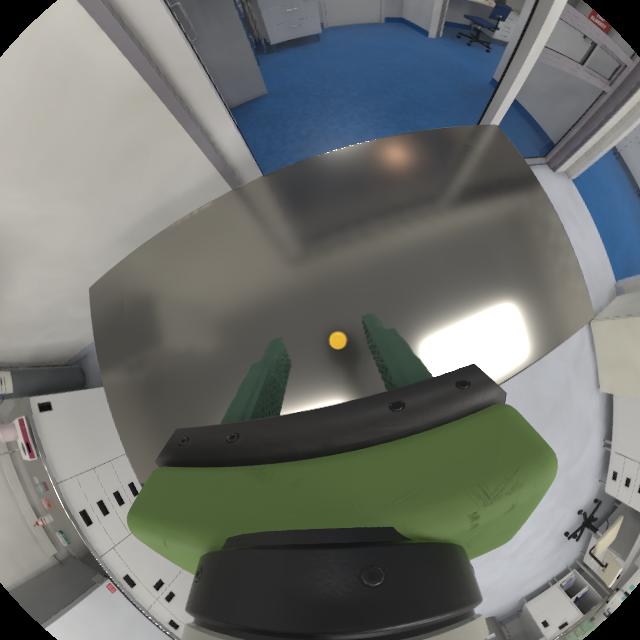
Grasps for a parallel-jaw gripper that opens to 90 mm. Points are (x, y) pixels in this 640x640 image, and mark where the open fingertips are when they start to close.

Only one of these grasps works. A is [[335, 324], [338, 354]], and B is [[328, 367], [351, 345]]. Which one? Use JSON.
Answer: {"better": "A", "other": "slips"}

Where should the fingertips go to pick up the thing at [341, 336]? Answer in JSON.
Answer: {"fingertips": [[337, 325], [337, 353]]}

